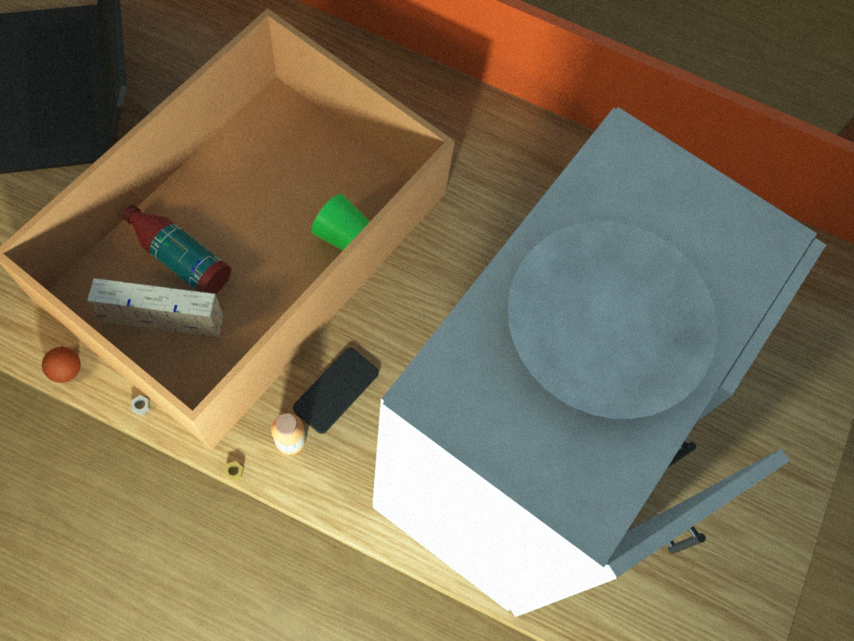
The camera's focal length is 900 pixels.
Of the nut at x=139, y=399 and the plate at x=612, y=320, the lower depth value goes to the plate.
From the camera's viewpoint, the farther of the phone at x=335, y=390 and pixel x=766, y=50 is pixel x=766, y=50.
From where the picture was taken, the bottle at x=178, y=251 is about 146 cm away.
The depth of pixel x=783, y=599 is 139 cm.
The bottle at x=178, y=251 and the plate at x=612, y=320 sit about 81 cm from each other.
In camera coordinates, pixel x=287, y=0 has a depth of 174 cm.
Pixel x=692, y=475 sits 145 cm from the camera.
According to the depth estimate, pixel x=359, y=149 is 162 cm from the camera.
